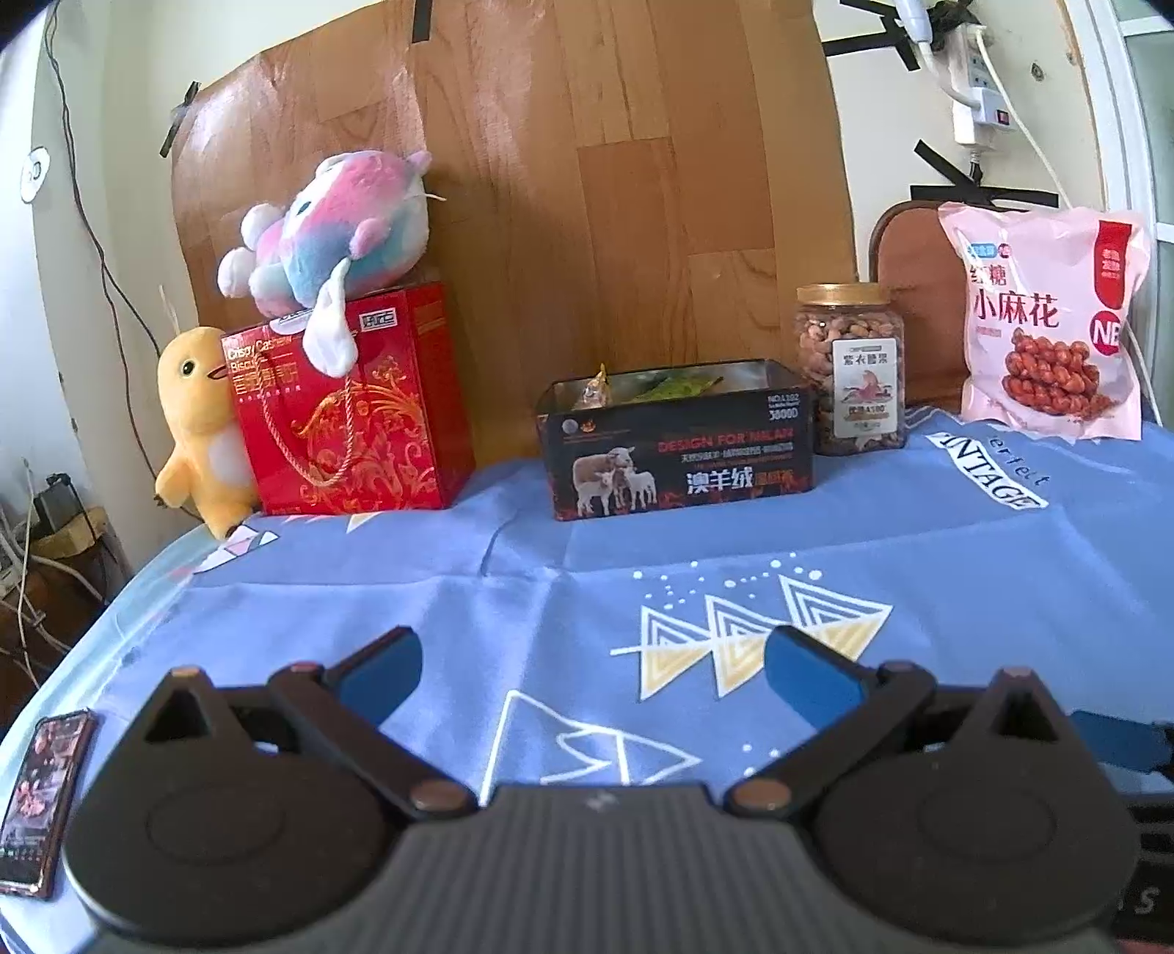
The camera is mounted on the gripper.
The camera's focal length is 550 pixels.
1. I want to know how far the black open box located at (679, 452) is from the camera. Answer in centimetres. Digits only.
38.2
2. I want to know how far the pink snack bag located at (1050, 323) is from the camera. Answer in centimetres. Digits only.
35.4
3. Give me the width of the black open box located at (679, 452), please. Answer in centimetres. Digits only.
19.7
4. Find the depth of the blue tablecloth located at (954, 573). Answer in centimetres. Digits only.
26.4
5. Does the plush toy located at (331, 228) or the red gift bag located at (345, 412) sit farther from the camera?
red gift bag
